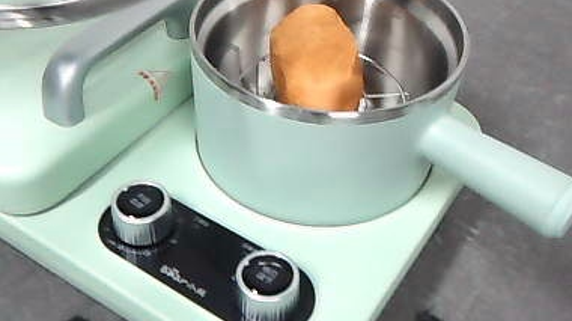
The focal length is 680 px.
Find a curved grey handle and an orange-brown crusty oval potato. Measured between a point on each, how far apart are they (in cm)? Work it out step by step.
Curved grey handle: pixel (63, 79), depth ≈ 38.2 cm
Orange-brown crusty oval potato: pixel (315, 59), depth ≈ 37.0 cm
Difference across the image ≈ 14.0 cm
Depth difference = 38.2 - 37.0 = 1.2 cm
Total distance = √(difference across the image² + depth difference²) = √(14.0² + 1.2²) = 14.1 cm
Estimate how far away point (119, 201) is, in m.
0.373
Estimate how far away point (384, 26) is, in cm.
41.4
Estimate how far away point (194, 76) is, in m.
0.384
